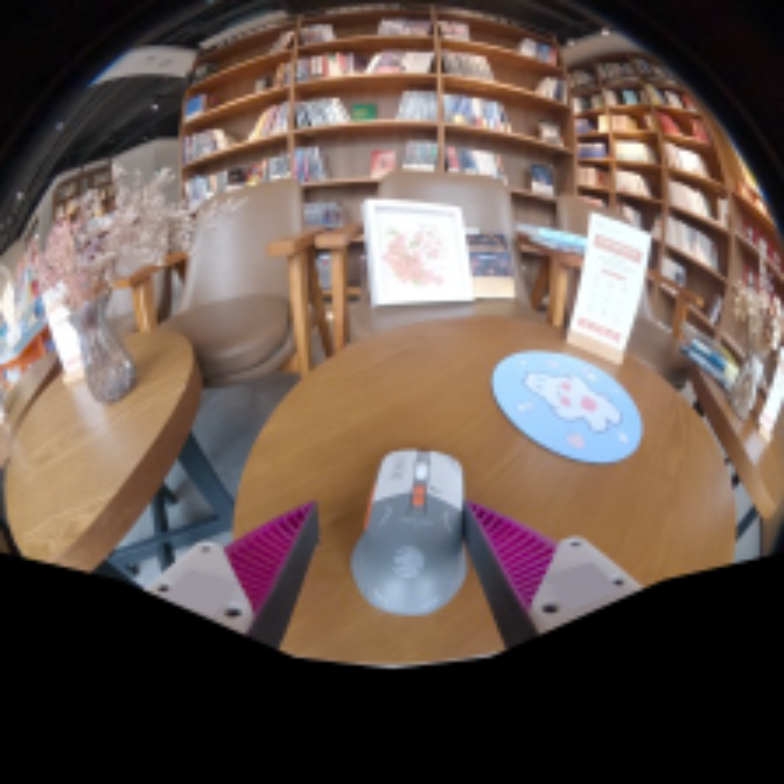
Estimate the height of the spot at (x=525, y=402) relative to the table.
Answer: It's 0.0 cm up.
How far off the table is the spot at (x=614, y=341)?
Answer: Its height is 3.0 cm.
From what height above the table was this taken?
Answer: The camera is at 20.1 cm.
